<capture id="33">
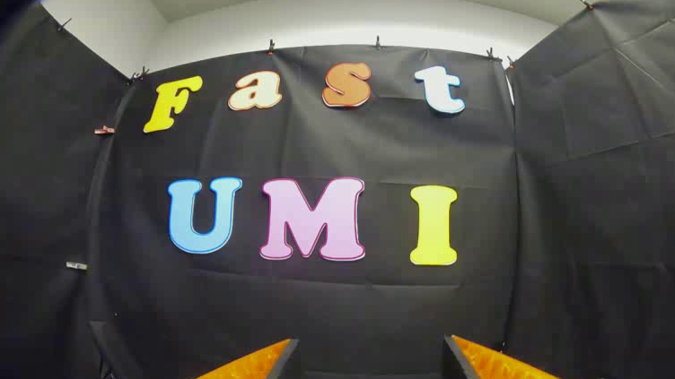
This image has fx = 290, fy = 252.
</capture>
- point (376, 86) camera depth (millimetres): 1135
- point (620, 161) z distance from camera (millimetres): 510
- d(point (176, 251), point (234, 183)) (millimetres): 377
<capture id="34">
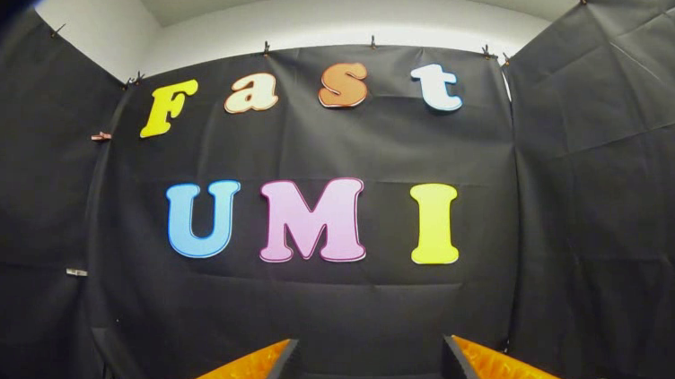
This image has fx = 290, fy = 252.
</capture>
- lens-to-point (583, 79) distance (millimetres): 636
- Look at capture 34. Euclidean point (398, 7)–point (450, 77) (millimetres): 737
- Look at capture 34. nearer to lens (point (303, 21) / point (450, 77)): point (450, 77)
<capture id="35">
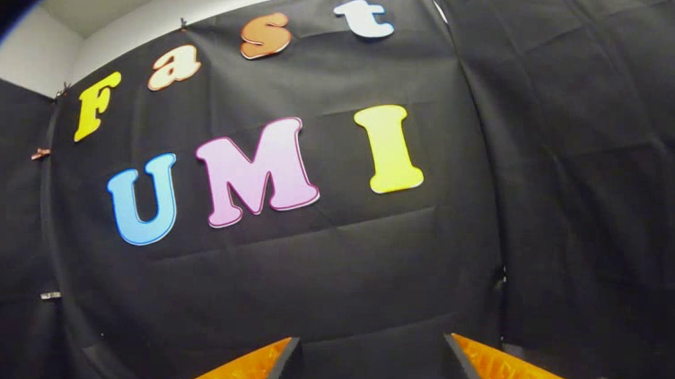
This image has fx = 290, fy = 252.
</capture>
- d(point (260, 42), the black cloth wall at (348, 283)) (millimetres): 1024
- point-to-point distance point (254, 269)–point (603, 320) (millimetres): 981
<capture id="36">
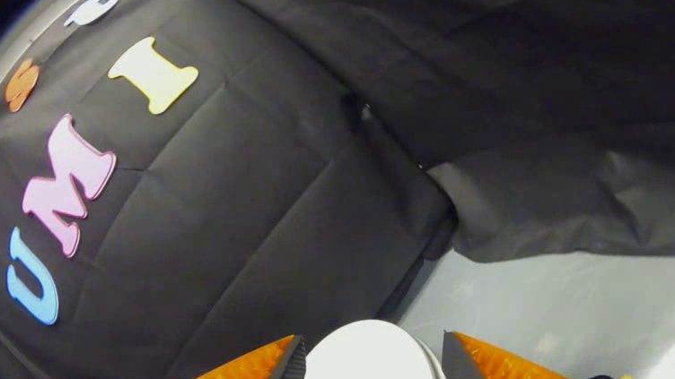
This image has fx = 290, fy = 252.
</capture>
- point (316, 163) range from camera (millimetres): 695
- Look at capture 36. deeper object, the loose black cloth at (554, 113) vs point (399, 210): point (399, 210)
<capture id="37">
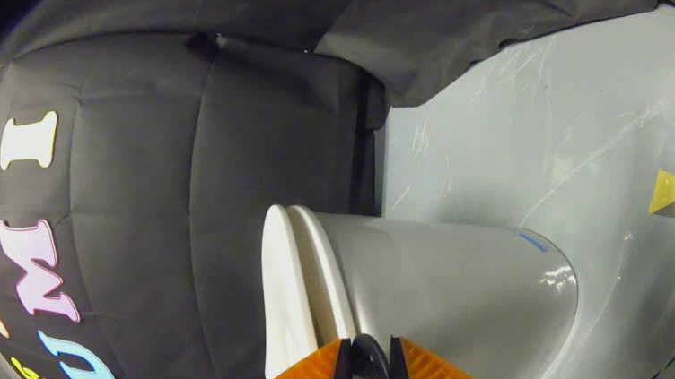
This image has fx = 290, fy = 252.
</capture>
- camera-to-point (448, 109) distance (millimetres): 482
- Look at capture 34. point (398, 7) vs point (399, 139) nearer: point (399, 139)
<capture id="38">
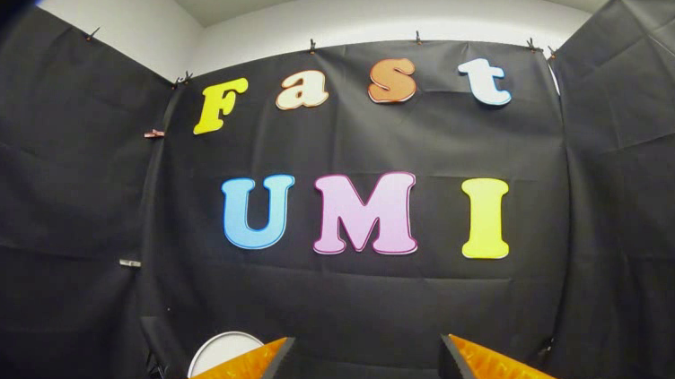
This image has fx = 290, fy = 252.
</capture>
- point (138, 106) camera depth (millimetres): 1403
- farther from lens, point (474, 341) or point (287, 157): point (287, 157)
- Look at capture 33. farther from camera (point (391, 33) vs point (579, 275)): point (391, 33)
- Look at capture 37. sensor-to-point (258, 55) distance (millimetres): 619
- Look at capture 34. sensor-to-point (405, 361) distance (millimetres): 756
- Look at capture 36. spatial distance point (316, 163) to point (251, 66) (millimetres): 325
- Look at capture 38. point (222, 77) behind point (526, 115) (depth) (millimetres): 602
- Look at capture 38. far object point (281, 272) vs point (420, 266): point (281, 272)
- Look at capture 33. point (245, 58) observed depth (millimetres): 1313
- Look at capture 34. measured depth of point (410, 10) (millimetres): 1350
